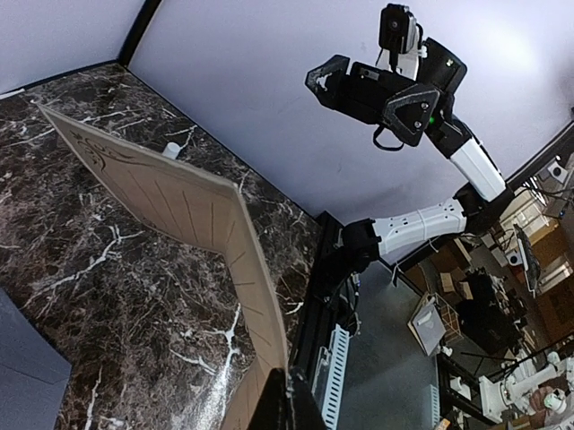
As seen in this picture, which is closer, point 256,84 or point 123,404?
point 123,404

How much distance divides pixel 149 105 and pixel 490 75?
0.802 meters

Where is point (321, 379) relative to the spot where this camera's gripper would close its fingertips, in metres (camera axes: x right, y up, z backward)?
(0.070, -0.229, -0.388)

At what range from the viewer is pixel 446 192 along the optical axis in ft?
2.383

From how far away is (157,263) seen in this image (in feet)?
1.418

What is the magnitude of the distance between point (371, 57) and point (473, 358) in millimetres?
3446

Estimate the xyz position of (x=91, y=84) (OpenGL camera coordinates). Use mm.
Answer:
(-422, 295, -557)

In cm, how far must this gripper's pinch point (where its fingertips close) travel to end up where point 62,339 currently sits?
33.0

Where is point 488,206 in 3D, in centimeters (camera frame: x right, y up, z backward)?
(39.6, 1.9, -49.3)

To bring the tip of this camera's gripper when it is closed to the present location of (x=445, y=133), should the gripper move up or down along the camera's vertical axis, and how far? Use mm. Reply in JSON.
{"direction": "up", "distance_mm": 172}

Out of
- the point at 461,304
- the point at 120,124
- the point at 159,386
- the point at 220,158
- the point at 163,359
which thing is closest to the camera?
the point at 159,386

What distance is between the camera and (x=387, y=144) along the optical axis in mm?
676

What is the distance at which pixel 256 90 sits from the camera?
0.713 metres

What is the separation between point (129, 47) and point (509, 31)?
3.156 ft

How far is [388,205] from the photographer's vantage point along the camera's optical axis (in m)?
0.791

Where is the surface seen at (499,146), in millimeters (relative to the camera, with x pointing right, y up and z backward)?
(549, 175, -622)

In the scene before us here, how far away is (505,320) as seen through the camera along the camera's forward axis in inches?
108.31

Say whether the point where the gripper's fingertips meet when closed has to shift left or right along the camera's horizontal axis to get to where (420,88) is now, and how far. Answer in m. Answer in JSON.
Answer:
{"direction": "right", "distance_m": 0.138}

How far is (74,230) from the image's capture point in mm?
371

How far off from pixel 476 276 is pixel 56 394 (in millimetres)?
4014

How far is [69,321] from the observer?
29.7 centimetres

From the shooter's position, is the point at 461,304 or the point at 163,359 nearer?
the point at 163,359

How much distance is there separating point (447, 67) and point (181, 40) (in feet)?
2.118

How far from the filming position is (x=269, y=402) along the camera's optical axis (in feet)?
0.230

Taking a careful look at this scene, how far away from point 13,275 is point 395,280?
90.1 cm

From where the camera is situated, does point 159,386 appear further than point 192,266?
No

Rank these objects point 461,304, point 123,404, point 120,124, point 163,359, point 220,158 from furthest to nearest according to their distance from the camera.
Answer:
point 461,304
point 220,158
point 120,124
point 163,359
point 123,404
